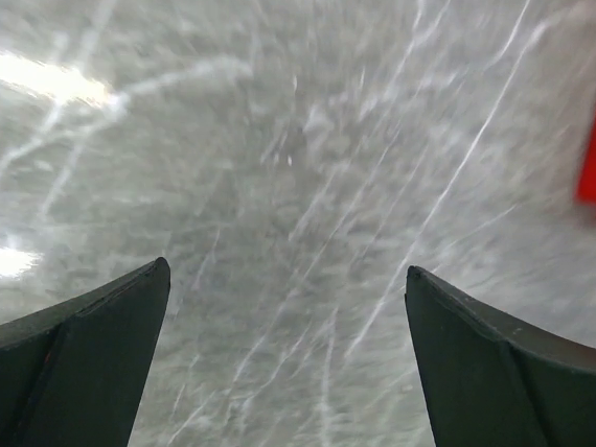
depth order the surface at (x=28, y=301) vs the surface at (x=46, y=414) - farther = the surface at (x=28, y=301)
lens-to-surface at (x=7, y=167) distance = 23.5 centimetres
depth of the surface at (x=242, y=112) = 28.4 centimetres
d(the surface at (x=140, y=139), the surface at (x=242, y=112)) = 7.0 centimetres
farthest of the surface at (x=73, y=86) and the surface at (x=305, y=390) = the surface at (x=305, y=390)
